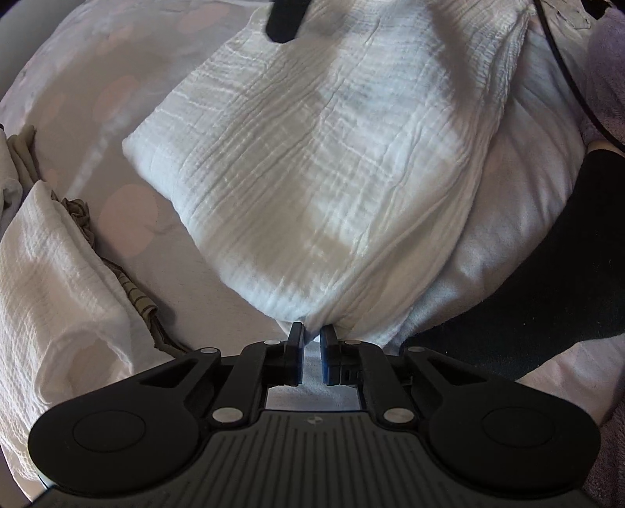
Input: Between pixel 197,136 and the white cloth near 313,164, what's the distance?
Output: Around 7.8 cm, point to point.
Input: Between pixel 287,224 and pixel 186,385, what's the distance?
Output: Around 10.9 cm, point to point.
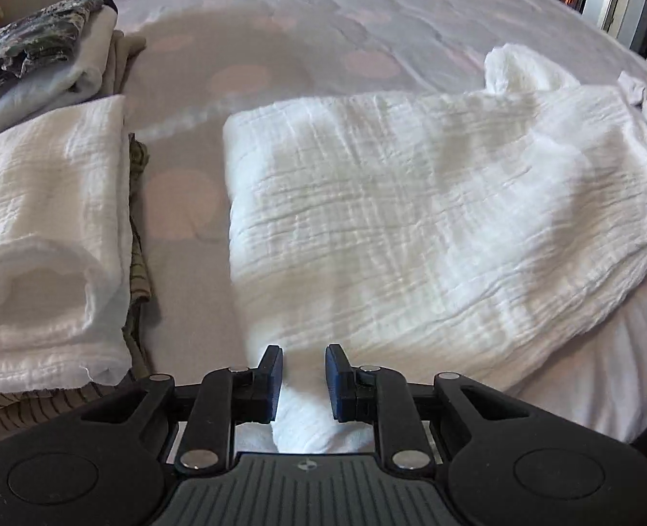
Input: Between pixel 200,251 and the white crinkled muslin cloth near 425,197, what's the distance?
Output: Around 15.3 cm, point to point.
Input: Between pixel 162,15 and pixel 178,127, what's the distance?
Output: Around 42.3 cm, point to point.
